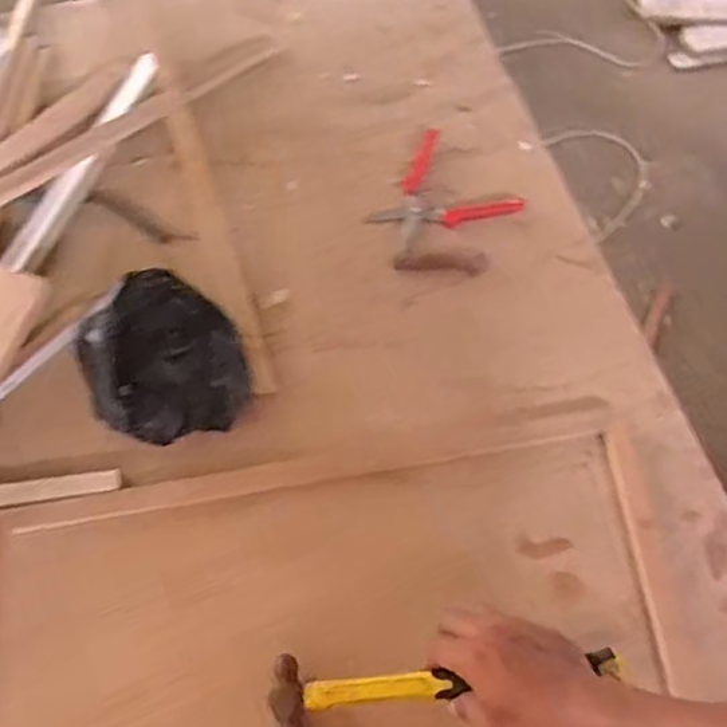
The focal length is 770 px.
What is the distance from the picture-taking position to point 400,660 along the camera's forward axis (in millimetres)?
791

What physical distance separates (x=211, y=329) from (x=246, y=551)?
0.239 meters

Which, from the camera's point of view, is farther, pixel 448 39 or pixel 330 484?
pixel 448 39

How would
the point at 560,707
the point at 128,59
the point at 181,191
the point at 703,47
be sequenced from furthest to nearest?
the point at 703,47 > the point at 128,59 > the point at 181,191 > the point at 560,707

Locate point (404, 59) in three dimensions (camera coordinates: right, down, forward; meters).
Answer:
(0.058, -0.428, 1.081)

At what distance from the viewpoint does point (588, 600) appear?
70.7 centimetres

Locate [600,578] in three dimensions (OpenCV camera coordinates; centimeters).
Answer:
(21.9, 19.9, 70.9)

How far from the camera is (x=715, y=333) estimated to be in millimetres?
1810

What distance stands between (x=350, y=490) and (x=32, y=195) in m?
0.527

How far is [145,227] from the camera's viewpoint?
0.912m

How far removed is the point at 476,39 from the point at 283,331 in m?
0.502

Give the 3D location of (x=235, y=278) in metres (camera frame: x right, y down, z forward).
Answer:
(-0.143, -0.095, 0.859)

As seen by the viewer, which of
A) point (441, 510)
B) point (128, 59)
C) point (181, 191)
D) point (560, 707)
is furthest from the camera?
point (128, 59)

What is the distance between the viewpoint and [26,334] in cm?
79.4

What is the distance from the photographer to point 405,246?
0.871 meters

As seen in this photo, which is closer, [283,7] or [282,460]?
[282,460]

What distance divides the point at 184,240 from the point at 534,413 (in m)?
0.448

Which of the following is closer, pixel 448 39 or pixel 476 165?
pixel 476 165

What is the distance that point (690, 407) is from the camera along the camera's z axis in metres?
1.800

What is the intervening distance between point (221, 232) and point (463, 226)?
0.907ft

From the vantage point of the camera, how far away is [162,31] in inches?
40.10

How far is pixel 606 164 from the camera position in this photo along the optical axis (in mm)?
1773

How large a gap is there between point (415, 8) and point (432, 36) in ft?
0.188
